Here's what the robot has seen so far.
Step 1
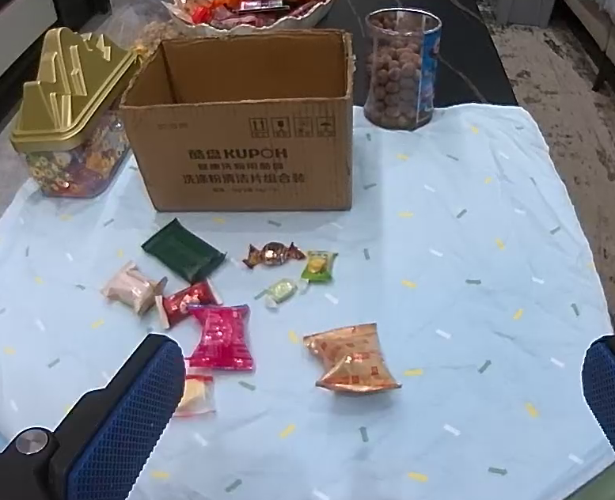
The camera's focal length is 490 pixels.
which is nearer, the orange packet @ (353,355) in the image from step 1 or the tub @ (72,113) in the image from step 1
The orange packet
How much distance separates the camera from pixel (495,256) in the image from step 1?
About 48.3 cm
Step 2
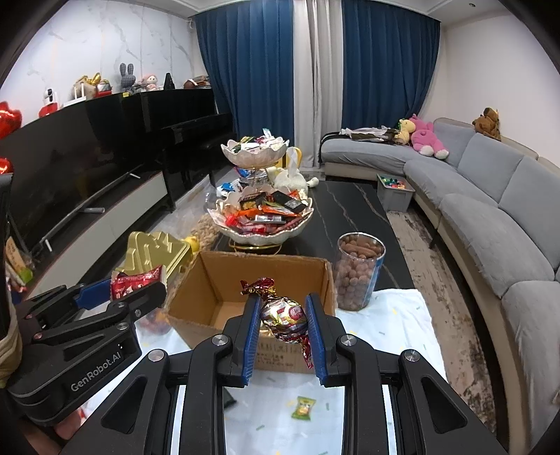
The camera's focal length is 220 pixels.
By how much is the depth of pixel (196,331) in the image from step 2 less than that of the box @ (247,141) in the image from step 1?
20.3 cm
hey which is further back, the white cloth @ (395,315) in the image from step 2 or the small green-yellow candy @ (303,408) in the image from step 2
The white cloth
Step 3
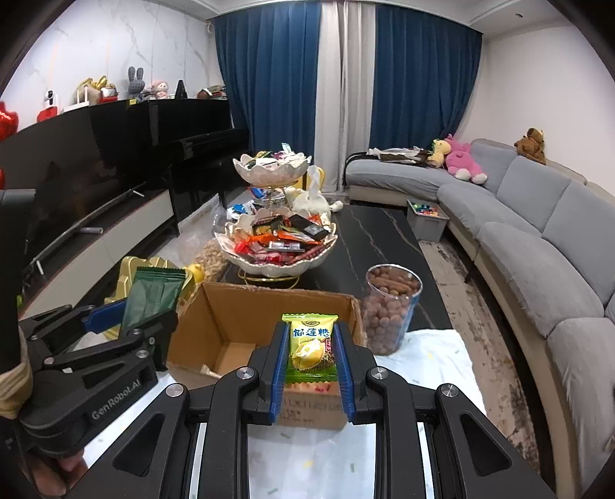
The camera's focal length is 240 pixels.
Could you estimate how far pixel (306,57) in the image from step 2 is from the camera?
About 175.7 cm
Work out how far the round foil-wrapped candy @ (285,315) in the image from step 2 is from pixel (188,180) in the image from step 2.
About 226.3 cm
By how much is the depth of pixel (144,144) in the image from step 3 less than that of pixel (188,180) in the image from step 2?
76.4 cm
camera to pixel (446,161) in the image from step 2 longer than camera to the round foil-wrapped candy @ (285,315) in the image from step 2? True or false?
True
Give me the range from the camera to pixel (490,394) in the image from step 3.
About 62.4 cm
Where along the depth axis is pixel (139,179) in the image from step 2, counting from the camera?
About 138.8 cm
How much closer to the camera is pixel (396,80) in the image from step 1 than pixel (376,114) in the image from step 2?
150.0 cm
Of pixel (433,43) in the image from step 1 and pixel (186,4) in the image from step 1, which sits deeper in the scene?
Pixel (186,4) in the image from step 1
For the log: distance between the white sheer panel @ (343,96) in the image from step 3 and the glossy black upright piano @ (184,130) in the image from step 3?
About 159.2 cm
